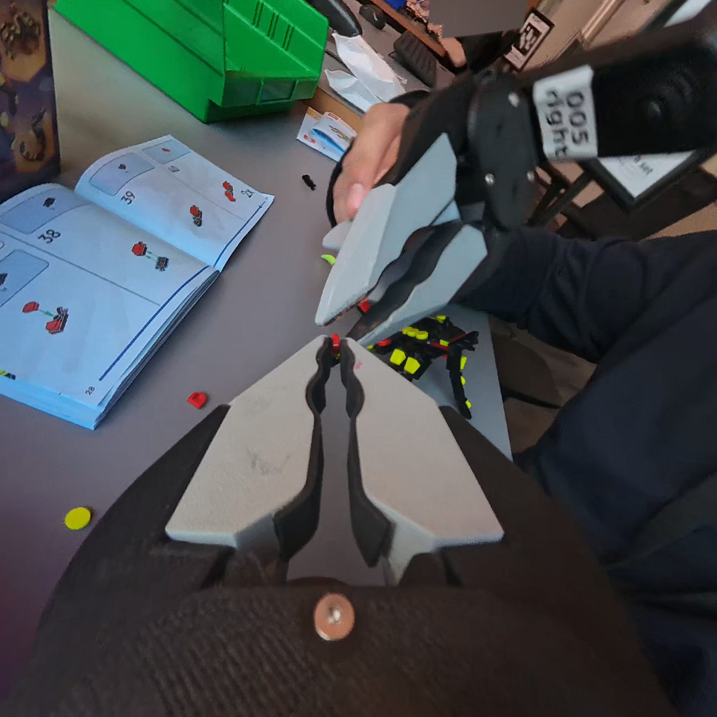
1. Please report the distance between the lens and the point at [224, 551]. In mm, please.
approx. 59 mm
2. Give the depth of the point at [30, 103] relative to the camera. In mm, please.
approx. 182 mm
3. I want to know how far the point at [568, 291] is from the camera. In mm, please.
approx. 376 mm
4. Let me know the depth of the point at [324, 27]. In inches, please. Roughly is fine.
approx. 17 in
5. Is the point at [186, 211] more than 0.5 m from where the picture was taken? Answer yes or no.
no
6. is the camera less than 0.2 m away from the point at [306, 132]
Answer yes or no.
no
